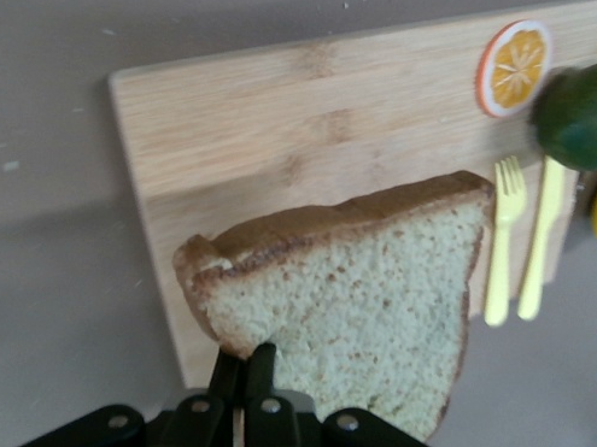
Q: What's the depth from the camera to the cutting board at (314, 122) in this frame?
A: 244 millimeters
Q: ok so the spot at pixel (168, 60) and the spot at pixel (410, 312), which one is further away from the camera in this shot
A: The spot at pixel (168, 60)
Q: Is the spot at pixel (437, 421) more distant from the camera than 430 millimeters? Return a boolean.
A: False
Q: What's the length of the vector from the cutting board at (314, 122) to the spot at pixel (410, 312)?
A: 114 millimeters
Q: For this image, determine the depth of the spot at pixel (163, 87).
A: 202 millimeters
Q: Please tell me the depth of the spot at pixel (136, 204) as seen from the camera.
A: 236 millimeters
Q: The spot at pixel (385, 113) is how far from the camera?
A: 261 millimeters
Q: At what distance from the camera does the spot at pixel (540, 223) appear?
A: 371 millimeters
